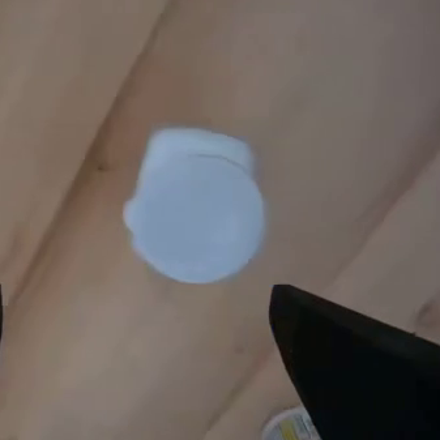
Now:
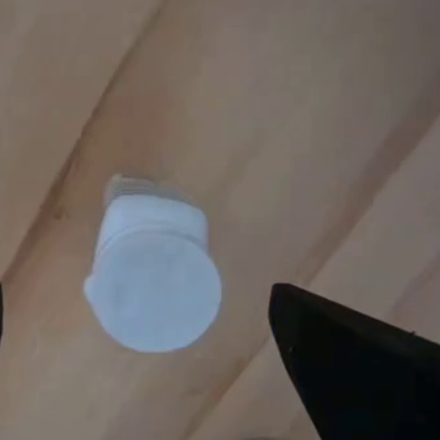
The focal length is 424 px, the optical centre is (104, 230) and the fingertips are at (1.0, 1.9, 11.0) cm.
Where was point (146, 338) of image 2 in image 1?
[189, 266]
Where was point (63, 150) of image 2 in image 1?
[105, 105]
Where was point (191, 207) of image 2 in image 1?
[236, 141]
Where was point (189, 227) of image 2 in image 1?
[233, 156]
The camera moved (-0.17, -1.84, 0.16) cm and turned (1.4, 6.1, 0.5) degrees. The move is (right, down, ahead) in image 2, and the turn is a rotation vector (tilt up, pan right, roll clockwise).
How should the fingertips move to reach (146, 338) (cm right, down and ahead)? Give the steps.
Match in image 1: (189, 266)
Lens distortion: small
With the camera's turn undone = (189, 266) rotated by (-1.4, -6.1, -0.5) degrees = (143, 275)
Disparity in y = 275 - 338 = -63 px
Pixels from centre = 275 - 230 = 45 px
Depth = (focal length * move down - pixels from centre * move ahead) / disparity = (424 * (-1.84) - 45 * 0.16) / (-63) = (-780.16 - 7.2) / (-63) = -787.36 / (-63) = 12.5 cm
Right of the camera = (x - centre x) * depth / focal length = (146 - 104) * 12.5 / 424 = 1.2 cm
Down from the camera = (y - centre y) * depth / focal length = (338 - 230) * 12.5 / 424 = 3.2 cm
Offset = (right, down, depth) - fingertips = (1.2, 3.2, 12.5) - (1.0, 1.9, 11.0) = (0.2, 1.3, 1.5) cm
Between the fingers? maybe
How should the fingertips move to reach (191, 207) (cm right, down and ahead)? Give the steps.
Match in image 1: (236, 141)
Lens distortion: small
With the camera's turn undone = (236, 141) rotated by (-1.4, -6.1, -0.5) degrees = (187, 153)
Disparity in y = 153 - 207 = -54 px
Pixels from centre = 153 - 230 = -77 px
Depth = (focal length * move down - pixels from centre * move ahead) / disparity = (424 * (-1.84) - (-77) * 0.16) / (-54) = (-780.16 - (-12.32)) / (-54) = -767.84 / (-54) = 14.2 cm
Right of the camera = (x - centre x) * depth / focal length = (191 - 104) * 14.2 / 424 = 2.9 cm
Down from the camera = (y - centre y) * depth / focal length = (207 - 230) * 14.2 / 424 = -0.8 cm
Offset = (right, down, depth) - fingertips = (2.9, -0.8, 14.2) - (1.0, 1.9, 11.0) = (1.9, -2.7, 3.2) cm
Between the fingers? no
